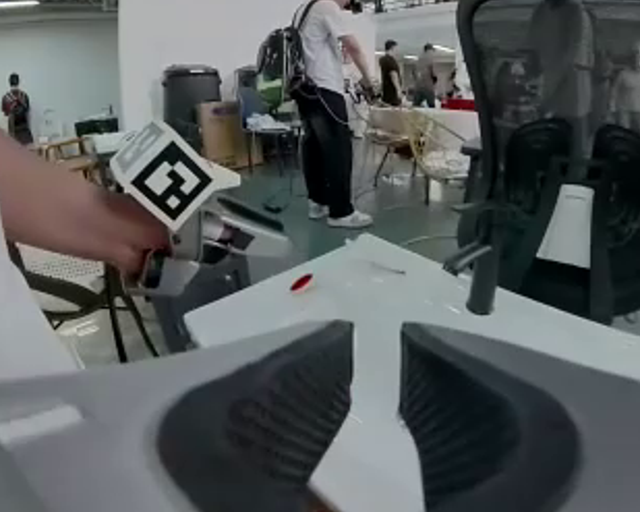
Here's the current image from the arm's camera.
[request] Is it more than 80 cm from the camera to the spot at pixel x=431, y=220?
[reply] yes
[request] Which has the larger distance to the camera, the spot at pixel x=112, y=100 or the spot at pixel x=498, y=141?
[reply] the spot at pixel x=112, y=100
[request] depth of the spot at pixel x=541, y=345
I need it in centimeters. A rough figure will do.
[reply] 39 cm
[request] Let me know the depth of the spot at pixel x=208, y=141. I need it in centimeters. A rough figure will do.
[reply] 286 cm
